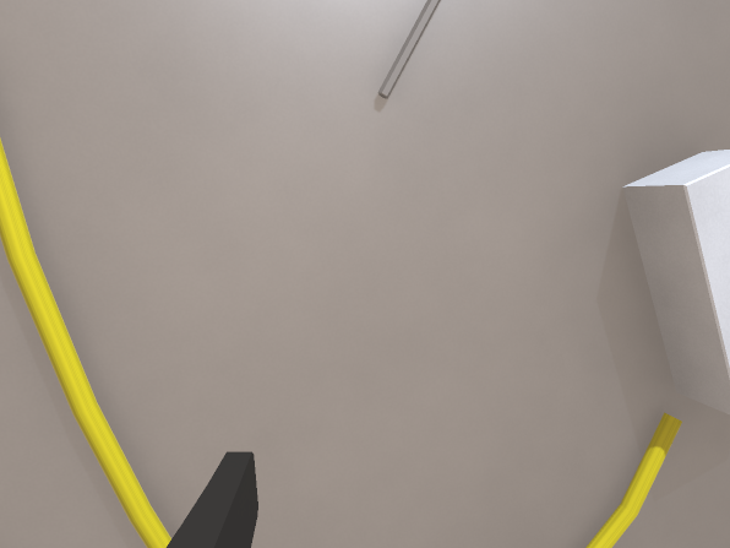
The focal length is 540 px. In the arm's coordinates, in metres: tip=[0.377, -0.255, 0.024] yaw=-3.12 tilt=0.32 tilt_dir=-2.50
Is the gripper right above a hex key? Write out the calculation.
Hex key: at (417, 32)
Spot straight below the gripper: (403, 376)
Gap right in the picture ≈ 0.004 m
Gap up in the picture ≈ 0.108 m
Picture right, in the arm's axes = (cos(yaw), sin(yaw)) = (cos(-3.12), sin(-3.12)) = (-1.000, -0.022)
Picture up, in the arm's axes = (-sin(yaw), cos(yaw)) = (0.022, -1.000)
Move = gap right × picture right + gap up × picture up = 0.004 × (-1.000, -0.022) + 0.108 × (0.022, -1.000) = (-0.002, -0.108) m
Goal = tip + move = (0.377, -0.255) + (-0.002, -0.108) = (0.375, -0.363) m
Length of the move = √((-0.002)² + (-0.108)²) = 0.108 m
Lined up (within 0.02 m)? 0.108 ≥ 0.02, so no
